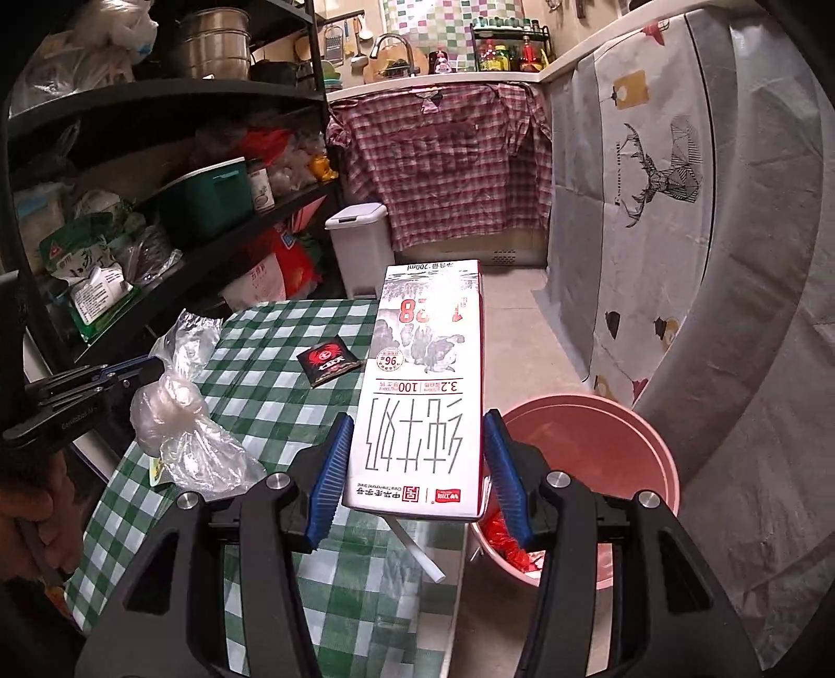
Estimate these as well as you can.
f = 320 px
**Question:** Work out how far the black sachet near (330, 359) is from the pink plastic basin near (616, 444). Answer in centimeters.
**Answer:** Straight line: 40.8 cm.

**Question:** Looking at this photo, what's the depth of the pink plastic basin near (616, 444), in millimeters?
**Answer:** That's 350 mm.

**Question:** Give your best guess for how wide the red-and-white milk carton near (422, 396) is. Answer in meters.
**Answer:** About 0.046 m, judging by the image.

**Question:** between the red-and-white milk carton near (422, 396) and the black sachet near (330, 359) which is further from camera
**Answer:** Looks like the black sachet.

